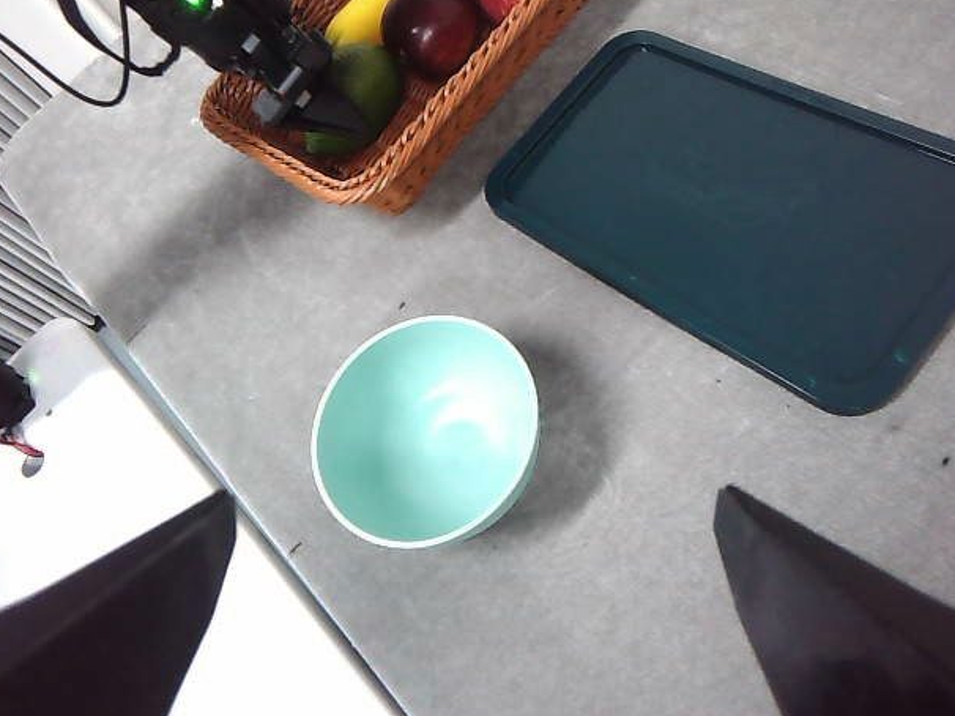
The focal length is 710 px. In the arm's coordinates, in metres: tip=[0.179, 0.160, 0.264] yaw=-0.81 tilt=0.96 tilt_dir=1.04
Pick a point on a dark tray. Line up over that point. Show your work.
Dark tray: pixel (732, 201)
Where the gripper would land: (663, 669)
Error right in the image: about 0.070 m
Error up in the image: about 0.239 m
Image right, in the arm's axes = (cos(yaw), sin(yaw)) = (cos(-0.81), sin(-0.81)) = (0.689, -0.724)
Image up, in the arm's axes = (-sin(yaw), cos(yaw)) = (0.724, 0.689)
Move = error right * image right + error up * image up = 0.070 * (0.689, -0.724) + 0.239 * (0.724, 0.689) = (0.221, 0.114) m
New position = tip + move = (0.179, 0.160) + (0.221, 0.114) = (0.400, 0.274) m
Distance to move = sqrt(0.221^2 + 0.114^2) = 0.249 m
Lined up to begin with (within 0.02 m)? 0.249 >= 0.02, so no
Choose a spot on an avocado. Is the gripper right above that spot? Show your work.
Avocado: pixel (366, 79)
Where the gripper would land: (663, 669)
Error right in the image: about -0.136 m
Error up in the image: about 0.344 m
Image right, in the arm's axes = (cos(yaw), sin(yaw)) = (cos(-0.81), sin(-0.81)) = (0.689, -0.724)
Image up, in the arm's axes = (-sin(yaw), cos(yaw)) = (0.724, 0.689)
Move = error right * image right + error up * image up = -0.136 * (0.689, -0.724) + 0.344 * (0.724, 0.689) = (0.155, 0.335) m
New position = tip + move = (0.179, 0.160) + (0.155, 0.335) = (0.334, 0.495) m
Distance to move = sqrt(0.155^2 + 0.335^2) = 0.369 m
Lined up (within 0.02 m)? 0.369 >= 0.02, so no
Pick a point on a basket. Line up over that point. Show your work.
Basket: pixel (418, 160)
Where the gripper would land: (663, 669)
Error right in the image: about -0.108 m
Error up in the image: about 0.289 m
Image right, in the arm's axes = (cos(yaw), sin(yaw)) = (cos(-0.81), sin(-0.81)) = (0.689, -0.724)
Image up, in the arm's axes = (-sin(yaw), cos(yaw)) = (0.724, 0.689)
Move = error right * image right + error up * image up = -0.108 * (0.689, -0.724) + 0.289 * (0.724, 0.689) = (0.135, 0.277) m
New position = tip + move = (0.179, 0.160) + (0.135, 0.277) = (0.314, 0.437) m
Distance to move = sqrt(0.135^2 + 0.277^2) = 0.308 m
Lined up to begin with (within 0.02 m)? 0.308 >= 0.02, so no
